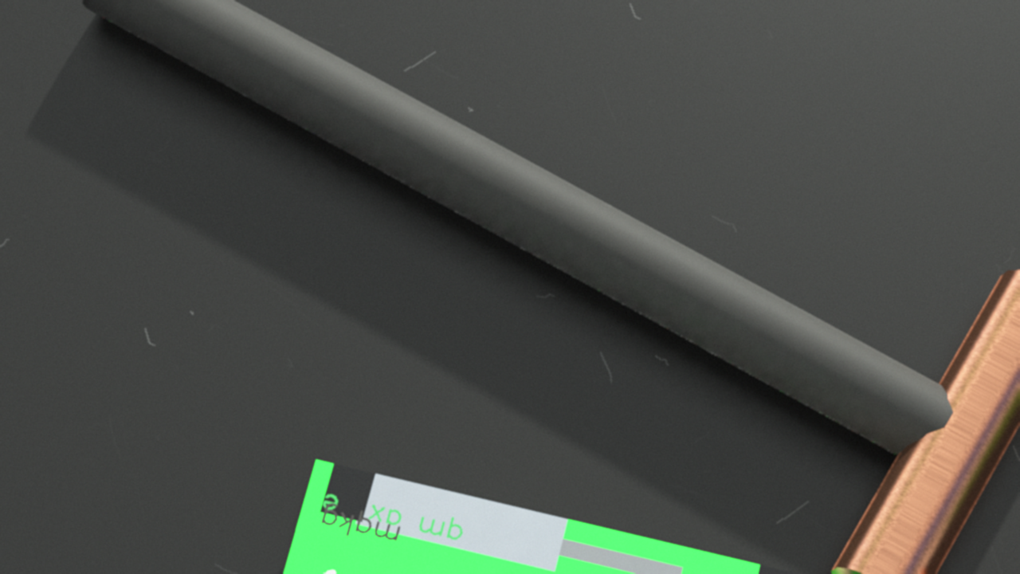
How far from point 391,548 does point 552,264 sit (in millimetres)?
105

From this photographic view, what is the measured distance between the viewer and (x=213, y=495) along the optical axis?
32.73 inches

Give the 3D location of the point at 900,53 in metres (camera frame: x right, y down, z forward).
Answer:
(0.127, -0.076, 0.891)

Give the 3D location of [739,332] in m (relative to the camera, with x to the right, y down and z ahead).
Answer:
(0.069, 0.014, 0.828)

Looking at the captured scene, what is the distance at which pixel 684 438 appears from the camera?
0.839 meters

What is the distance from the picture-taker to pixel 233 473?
834 mm

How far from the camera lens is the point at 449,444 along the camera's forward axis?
0.838 metres

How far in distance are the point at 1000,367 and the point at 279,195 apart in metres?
0.231

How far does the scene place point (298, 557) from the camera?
808 mm

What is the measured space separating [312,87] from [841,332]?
0.591ft

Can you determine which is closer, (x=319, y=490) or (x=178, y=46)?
(x=319, y=490)

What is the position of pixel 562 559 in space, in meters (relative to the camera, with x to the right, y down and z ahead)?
(0.016, 0.080, 0.808)

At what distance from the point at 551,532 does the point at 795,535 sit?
2.98 inches

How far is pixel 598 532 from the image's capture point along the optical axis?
2.663ft

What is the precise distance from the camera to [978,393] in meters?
0.818

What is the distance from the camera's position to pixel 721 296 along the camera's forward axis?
2.723 ft

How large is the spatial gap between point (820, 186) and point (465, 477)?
148mm

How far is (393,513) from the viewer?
0.813 meters

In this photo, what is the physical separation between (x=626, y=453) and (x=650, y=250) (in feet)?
0.204

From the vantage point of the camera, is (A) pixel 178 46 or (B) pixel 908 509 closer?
(B) pixel 908 509
